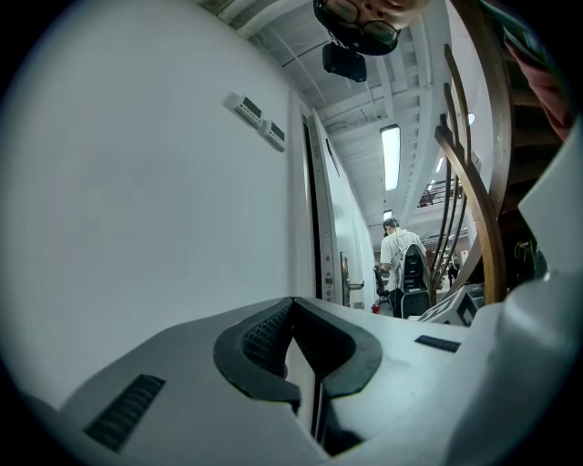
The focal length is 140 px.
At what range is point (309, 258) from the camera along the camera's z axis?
0.377m

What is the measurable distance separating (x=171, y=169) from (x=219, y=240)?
128mm

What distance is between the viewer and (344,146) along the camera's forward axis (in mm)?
1662

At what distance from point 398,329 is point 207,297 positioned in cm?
21.3

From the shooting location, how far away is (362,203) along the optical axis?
3259 millimetres

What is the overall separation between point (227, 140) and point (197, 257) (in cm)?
23.5

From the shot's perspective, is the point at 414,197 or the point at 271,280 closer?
the point at 271,280

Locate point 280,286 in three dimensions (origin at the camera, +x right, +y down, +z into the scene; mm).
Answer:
(-27, 123, 305)

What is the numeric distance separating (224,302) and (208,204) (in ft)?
0.510

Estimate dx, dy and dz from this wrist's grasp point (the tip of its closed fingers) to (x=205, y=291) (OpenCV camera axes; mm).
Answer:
(-130, 29, 57)

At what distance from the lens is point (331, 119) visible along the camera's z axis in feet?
3.420

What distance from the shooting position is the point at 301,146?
0.490m

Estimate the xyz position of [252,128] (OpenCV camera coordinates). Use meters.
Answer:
(-0.104, -0.280, 0.309)

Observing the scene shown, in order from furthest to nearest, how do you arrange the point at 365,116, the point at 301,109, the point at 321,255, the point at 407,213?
the point at 407,213 > the point at 365,116 > the point at 301,109 > the point at 321,255

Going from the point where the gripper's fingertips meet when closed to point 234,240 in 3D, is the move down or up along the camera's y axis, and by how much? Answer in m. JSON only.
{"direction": "up", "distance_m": 0.040}

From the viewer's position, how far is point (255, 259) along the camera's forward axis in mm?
259

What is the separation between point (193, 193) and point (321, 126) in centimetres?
89.4

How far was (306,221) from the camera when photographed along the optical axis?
0.404 meters

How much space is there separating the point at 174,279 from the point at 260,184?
0.830ft

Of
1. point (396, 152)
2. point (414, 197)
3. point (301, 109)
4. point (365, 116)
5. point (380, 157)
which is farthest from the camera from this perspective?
point (414, 197)

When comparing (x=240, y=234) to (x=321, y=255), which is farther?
(x=321, y=255)

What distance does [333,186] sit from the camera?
0.613 m

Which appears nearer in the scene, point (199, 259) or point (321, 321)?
point (321, 321)

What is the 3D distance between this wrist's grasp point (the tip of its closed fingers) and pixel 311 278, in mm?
271

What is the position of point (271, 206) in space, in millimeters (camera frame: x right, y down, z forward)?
(-49, -66, 330)

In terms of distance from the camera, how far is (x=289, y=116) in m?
0.530

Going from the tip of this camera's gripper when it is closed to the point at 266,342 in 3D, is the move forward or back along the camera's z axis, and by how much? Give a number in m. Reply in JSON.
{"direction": "back", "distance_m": 0.036}
